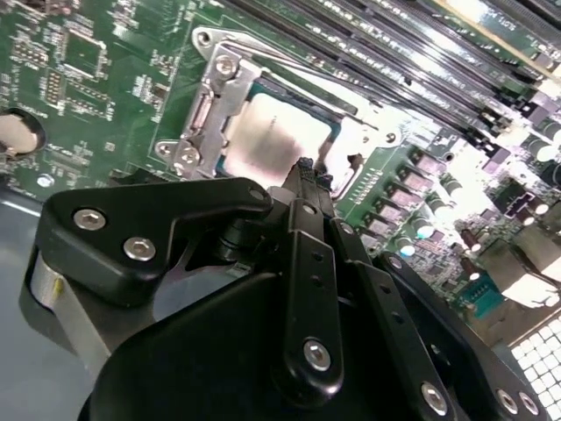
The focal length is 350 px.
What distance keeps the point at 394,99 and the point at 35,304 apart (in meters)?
0.15

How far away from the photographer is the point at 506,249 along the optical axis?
0.19 metres

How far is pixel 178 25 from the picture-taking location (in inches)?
5.56

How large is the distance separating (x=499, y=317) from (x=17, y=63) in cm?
28.0

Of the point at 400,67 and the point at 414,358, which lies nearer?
the point at 414,358

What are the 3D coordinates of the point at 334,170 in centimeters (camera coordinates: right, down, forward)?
(2.7, -1.8, 16.8)

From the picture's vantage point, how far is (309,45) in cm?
14.2

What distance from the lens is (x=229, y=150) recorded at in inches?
6.41

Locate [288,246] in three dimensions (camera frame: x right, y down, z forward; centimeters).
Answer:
(0.3, 1.0, 9.4)

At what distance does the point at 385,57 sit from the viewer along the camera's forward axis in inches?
5.66

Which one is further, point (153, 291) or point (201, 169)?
point (201, 169)

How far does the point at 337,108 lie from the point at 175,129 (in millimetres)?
76

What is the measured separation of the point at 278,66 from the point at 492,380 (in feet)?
0.43

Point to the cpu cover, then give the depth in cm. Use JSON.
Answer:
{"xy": [215, 97], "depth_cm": 15.1}

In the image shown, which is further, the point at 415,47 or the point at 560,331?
the point at 560,331

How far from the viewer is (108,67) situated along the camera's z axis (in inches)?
5.96

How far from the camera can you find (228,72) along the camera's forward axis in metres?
0.14

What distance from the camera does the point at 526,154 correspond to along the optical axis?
16.7 cm
